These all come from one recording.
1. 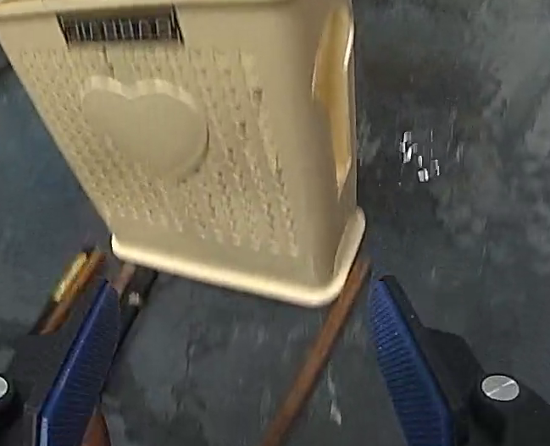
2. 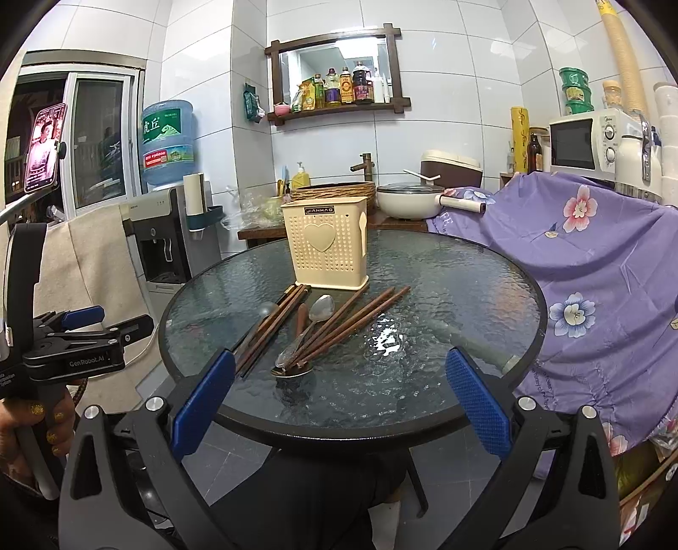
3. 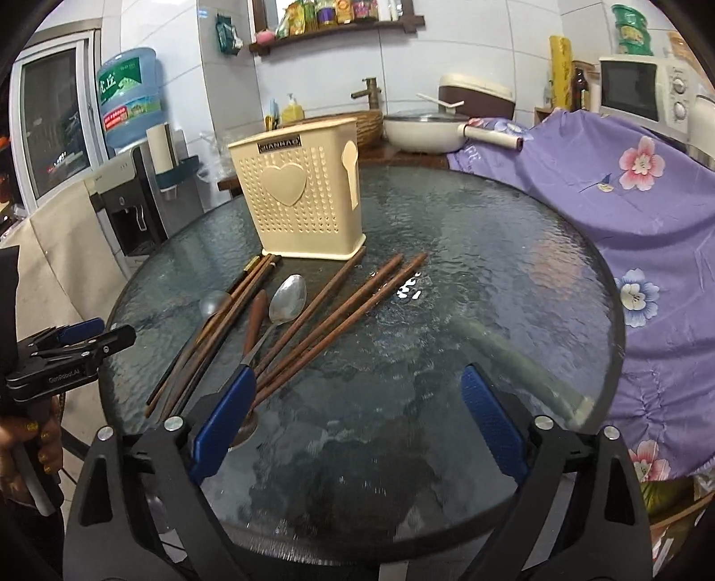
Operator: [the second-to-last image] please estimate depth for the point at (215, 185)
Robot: Estimated at 42.7 inches.
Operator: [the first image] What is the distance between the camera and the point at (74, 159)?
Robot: It's 9.2 inches away.
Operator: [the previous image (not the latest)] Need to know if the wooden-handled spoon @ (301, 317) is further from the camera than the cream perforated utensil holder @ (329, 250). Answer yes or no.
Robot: no
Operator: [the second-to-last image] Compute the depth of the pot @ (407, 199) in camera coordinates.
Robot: 36.0 inches or so.
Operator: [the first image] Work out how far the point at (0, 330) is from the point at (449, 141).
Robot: I'd say 11.4 inches.
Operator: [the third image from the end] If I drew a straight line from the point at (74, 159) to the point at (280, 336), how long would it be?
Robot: Approximately 5.0 inches.
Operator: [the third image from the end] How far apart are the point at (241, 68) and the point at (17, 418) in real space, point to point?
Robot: Approximately 4.7 inches.
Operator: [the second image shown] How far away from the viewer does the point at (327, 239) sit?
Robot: I'd say 17.2 inches.
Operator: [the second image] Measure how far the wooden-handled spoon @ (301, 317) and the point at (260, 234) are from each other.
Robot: Estimated: 31.2 inches.
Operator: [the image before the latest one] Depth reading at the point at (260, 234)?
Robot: Estimated at 42.1 inches.
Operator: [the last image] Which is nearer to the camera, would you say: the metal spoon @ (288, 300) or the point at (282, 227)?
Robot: I'd say the metal spoon @ (288, 300).
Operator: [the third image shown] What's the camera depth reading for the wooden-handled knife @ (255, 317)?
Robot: Estimated at 9.5 inches.
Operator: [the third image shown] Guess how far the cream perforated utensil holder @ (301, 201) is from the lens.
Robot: The depth is 11.4 inches.
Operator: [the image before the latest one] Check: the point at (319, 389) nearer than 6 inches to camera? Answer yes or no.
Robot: no
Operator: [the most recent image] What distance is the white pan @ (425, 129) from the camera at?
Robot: Depth: 26.7 inches.
